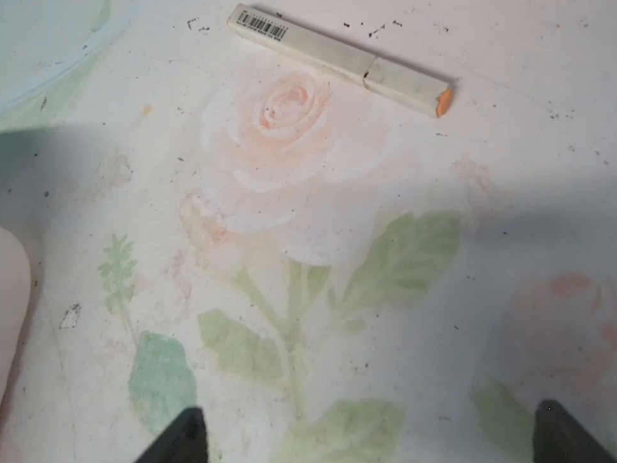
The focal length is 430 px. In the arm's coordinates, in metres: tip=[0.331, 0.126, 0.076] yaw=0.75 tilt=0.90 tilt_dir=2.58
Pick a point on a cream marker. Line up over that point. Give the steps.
Cream marker: pixel (336, 55)
Spot straight below the gripper: (419, 401)
Gap right in the picture ≈ -0.031 m
Gap up in the picture ≈ 0.140 m
Picture right, in the arm's axes = (cos(yaw), sin(yaw)) = (cos(0.75), sin(0.75)) = (0.732, 0.682)
Picture up, in the arm's axes = (-sin(yaw), cos(yaw)) = (-0.682, 0.732)
Move = gap right × picture right + gap up × picture up = -0.031 × (0.732, 0.682) + 0.140 × (-0.682, 0.732) = (-0.118, 0.081) m
New position = tip + move = (0.331, 0.126) + (-0.118, 0.081) = (0.213, 0.207) m
Distance to move = √((-0.118)² + 0.081²) = 0.143 m
Lined up before the move (within 0.02 m)? 0.143 ≥ 0.02, so no
